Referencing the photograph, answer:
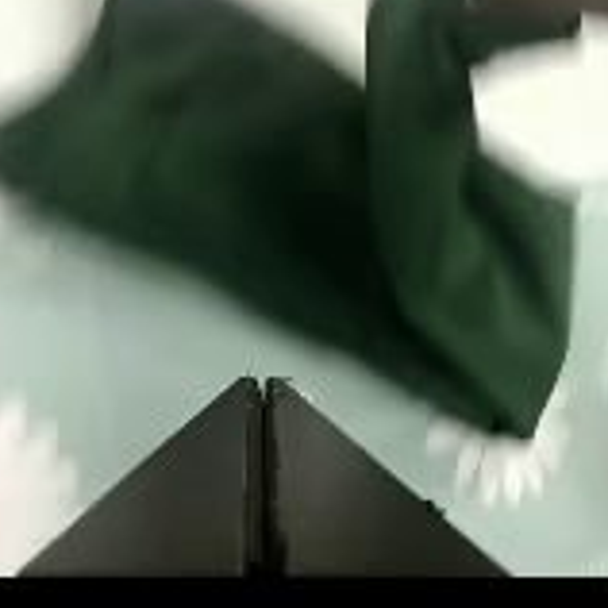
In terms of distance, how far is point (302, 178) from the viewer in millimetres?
502

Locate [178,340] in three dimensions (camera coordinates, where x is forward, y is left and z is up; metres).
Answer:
(0.440, 0.060, -0.017)

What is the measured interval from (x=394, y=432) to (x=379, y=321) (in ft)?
0.199

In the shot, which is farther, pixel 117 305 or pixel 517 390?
pixel 517 390

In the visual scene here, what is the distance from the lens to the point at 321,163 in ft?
1.679

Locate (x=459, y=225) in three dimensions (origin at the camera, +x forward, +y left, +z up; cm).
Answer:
(53.7, -9.0, 4.6)

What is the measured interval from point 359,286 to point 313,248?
3.4 centimetres

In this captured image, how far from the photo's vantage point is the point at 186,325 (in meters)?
0.444

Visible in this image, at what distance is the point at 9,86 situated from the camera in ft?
1.394

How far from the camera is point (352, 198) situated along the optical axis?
518 millimetres

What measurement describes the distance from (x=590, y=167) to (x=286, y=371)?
0.296 metres

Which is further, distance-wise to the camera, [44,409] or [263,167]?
[263,167]

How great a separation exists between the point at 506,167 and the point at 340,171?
0.408ft

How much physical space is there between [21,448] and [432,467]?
22.3 centimetres

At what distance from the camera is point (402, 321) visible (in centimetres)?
51.6

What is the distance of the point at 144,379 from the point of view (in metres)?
0.425

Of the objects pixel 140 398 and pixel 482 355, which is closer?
pixel 140 398

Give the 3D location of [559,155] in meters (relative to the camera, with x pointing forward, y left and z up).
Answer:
(0.624, -0.172, 0.100)

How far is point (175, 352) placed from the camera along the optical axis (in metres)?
0.437

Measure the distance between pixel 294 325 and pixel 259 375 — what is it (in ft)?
0.116

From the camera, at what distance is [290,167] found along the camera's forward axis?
500 mm
